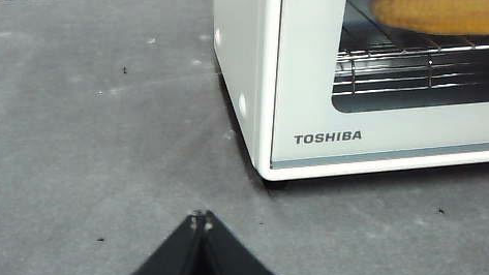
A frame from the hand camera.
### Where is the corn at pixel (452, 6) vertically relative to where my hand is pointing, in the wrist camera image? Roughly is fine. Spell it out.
up: five centimetres

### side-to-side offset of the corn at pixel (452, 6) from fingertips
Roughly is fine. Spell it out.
right: thirteen centimetres

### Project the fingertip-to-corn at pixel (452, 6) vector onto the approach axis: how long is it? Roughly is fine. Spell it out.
fourteen centimetres

